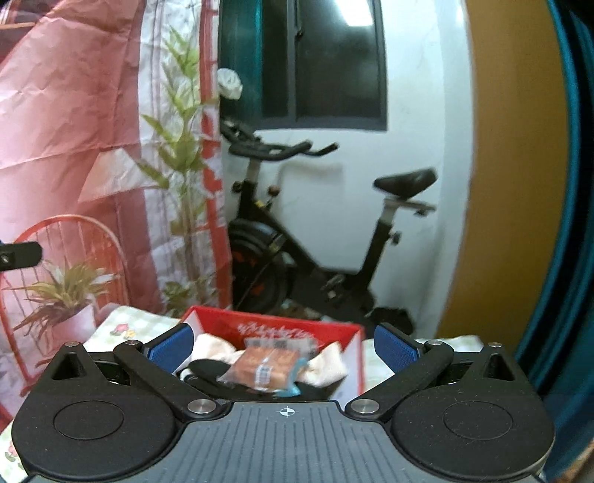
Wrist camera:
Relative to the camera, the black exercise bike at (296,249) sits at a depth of 119.6 centimeters.
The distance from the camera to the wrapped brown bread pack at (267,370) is 35.4 centimeters.
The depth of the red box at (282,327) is 47.0 centimeters.
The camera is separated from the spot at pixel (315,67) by 123.0 centimeters.
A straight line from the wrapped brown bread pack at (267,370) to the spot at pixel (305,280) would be 90.2 centimeters long.
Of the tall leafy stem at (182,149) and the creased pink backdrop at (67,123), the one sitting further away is the tall leafy stem.
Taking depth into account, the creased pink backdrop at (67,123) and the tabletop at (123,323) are 53.4 centimeters apart.
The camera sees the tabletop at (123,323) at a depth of 63.0 centimeters.
